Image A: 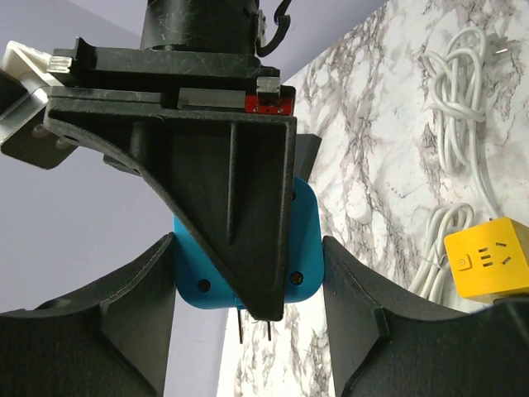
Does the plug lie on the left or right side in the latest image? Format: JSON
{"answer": "right"}
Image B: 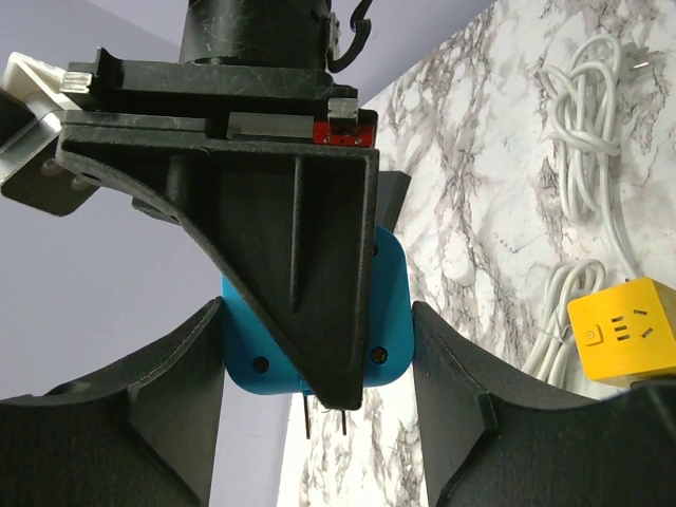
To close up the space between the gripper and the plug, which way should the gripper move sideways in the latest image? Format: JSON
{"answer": "right"}
